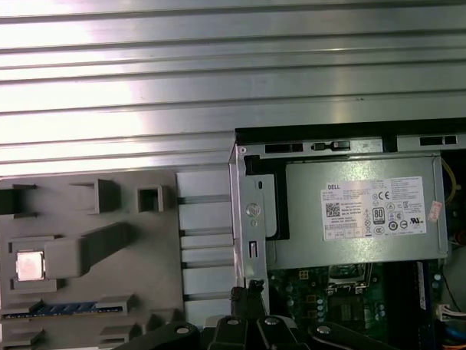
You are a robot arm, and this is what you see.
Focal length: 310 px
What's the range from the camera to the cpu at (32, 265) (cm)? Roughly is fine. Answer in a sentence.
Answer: That's 35 cm.
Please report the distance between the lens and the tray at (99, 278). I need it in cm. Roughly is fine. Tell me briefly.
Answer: 36 cm, roughly.
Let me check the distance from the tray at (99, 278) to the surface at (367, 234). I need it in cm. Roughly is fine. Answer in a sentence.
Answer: The distance is about 31 cm.
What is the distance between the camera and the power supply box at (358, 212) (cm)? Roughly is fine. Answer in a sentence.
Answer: The camera is 22 cm from the power supply box at (358, 212).
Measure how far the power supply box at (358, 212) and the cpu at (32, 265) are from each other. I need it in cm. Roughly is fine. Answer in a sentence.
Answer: They're about 36 cm apart.
